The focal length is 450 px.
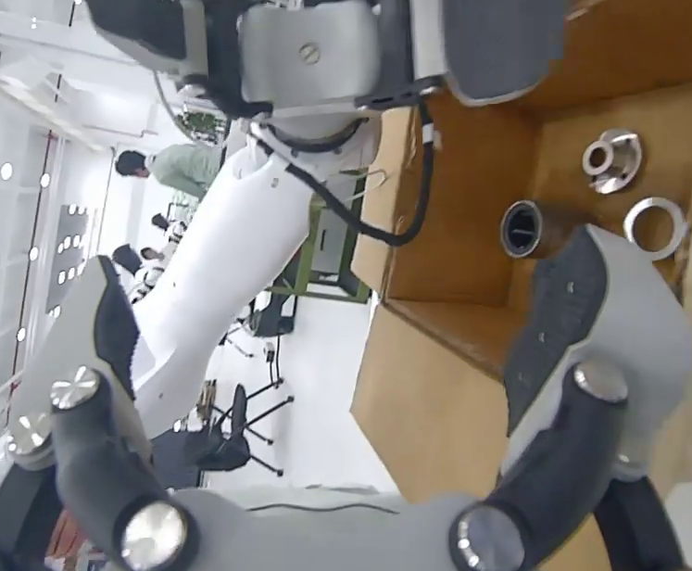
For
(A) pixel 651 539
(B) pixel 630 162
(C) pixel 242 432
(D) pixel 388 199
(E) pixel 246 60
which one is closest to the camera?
(A) pixel 651 539

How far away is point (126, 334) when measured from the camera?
10.3 cm

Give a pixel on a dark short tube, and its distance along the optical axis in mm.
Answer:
(523,227), 422 mm

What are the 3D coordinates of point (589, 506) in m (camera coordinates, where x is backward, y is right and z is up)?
(-0.065, 0.035, -0.032)

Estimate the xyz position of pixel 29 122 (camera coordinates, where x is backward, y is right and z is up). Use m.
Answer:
(-5.488, -4.230, 2.119)

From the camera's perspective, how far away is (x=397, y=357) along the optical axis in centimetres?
41.3

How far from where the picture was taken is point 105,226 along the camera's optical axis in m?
5.920

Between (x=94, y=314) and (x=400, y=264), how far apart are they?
1.304ft

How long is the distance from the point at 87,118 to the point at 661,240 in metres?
7.245

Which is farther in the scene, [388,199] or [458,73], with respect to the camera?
[388,199]

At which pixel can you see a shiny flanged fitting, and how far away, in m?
(610, 159), 0.367 m

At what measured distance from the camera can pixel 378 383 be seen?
44.0 cm

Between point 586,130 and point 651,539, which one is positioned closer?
point 651,539

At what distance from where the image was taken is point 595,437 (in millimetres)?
69

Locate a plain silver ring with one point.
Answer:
(655,223)

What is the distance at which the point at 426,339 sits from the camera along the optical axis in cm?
37.2

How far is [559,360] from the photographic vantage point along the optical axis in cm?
8.1

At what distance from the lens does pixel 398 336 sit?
42.1cm

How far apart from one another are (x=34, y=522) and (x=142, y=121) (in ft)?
23.245

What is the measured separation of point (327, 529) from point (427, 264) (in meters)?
0.437
